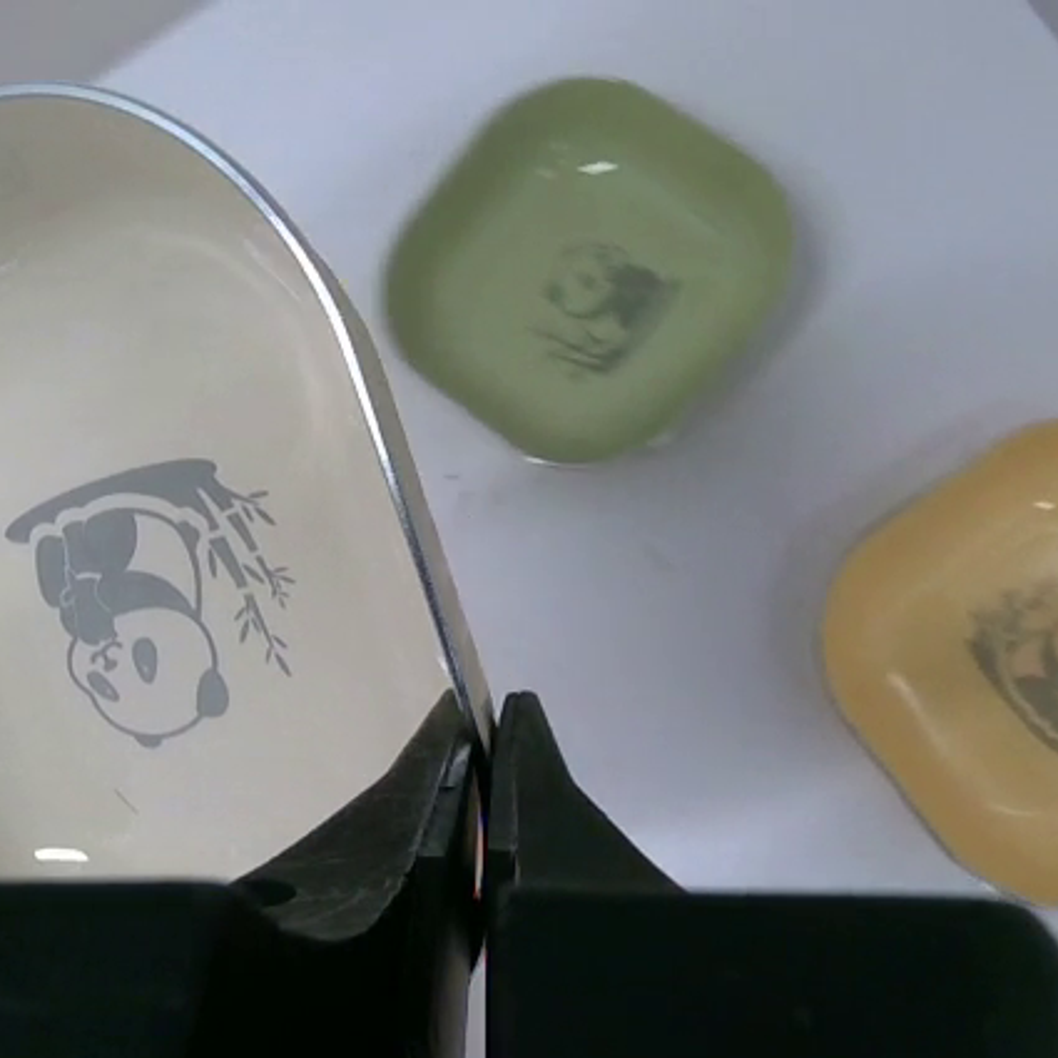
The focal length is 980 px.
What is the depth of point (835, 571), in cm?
36.9
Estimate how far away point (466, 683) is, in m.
0.138
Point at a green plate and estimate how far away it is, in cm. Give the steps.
Pixel: (593, 260)
Edge pixels: (479, 414), (698, 125)
Span in the image = √((698 − 479)² + (414 − 125)²) = 363 px
Actual span ≈ 14.1 cm
Depth = focal length × actual span ÷ span in the image = 980 × 14.1 ÷ 363 = 38.1 cm
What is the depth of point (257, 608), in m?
0.182
